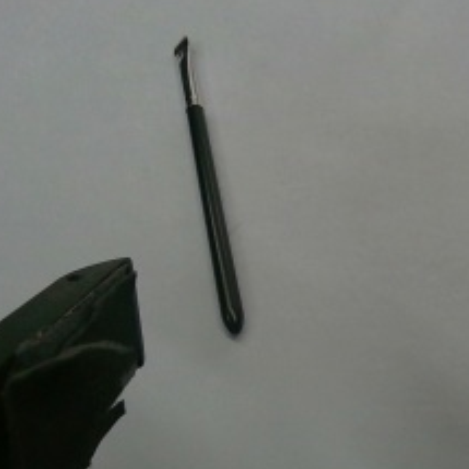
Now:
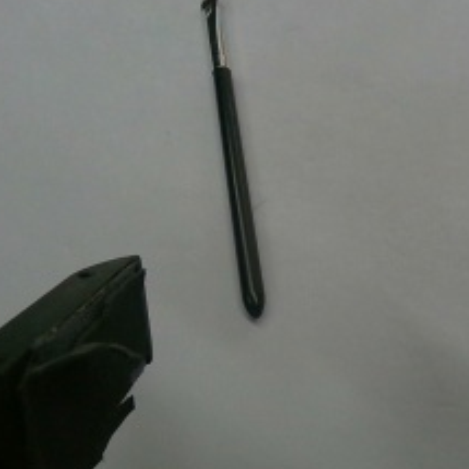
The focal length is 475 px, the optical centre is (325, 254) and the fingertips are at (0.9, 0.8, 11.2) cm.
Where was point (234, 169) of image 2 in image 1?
[209, 196]
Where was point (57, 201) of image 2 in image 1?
[41, 239]
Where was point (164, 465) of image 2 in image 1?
out of view
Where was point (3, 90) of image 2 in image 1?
out of view
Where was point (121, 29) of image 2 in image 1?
[99, 77]
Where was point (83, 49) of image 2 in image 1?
[64, 98]
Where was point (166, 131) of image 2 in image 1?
[144, 167]
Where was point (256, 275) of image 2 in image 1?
[234, 294]
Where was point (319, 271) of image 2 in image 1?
[296, 287]
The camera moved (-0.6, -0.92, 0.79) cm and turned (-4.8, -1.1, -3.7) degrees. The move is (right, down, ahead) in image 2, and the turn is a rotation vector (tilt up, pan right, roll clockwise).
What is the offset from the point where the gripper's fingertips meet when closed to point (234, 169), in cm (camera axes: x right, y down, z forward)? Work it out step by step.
In image 1: (209, 196)
Lens distortion: small
Without the rotation = (209, 196) rotated by (4.8, 1.1, 3.7) degrees = (222, 148)
Disparity in y = 148 - 169 = -21 px
Pixels from centre = 148 - 254 = -106 px
Depth = (focal length * move down - pixels from centre * move ahead) / disparity = (475 * (-0.92) - (-106) * 0.79) / (-21) = (-437 - (-83.74)) / (-21) = -353.26 / (-21) = 16.8 cm
Right of the camera = (x - centre x) * depth / focal length = (234 - 325) * 16.8 / 475 = -3.2 cm
Down from the camera = (y - centre y) * depth / focal length = (169 - 254) * 16.8 / 475 = -3.0 cm
From the fingertips = (right, down, depth) - fingertips = (-3.2, -3.0, 16.8) - (0.9, 0.8, 11.2) = (-4.1, -3.8, 5.6) cm
Between the fingers? no
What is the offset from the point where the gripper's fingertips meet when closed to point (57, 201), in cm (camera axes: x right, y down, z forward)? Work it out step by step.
In image 1: (41, 239)
Lens distortion: small
Without the rotation = (41, 239) rotated by (4.8, 1.1, 3.7) degrees = (54, 181)
Disparity in y = 181 - 201 = -20 px
Pixels from centre = 181 - 254 = -73 px
Depth = (focal length * move down - pixels from centre * move ahead) / disparity = (475 * (-0.92) - (-73) * 0.79) / (-20) = (-437 - (-57.67)) / (-20) = -379.33 / (-20) = 19.0 cm
Right of the camera = (x - centre x) * depth / focal length = (57 - 325) * 19.0 / 475 = -10.7 cm
Down from the camera = (y - centre y) * depth / focal length = (201 - 254) * 19.0 / 475 = -2.1 cm
From the fingertips = (right, down, depth) - fingertips = (-10.7, -2.1, 19.0) - (0.9, 0.8, 11.2) = (-11.6, -2.9, 7.8) cm
Between the fingers? no
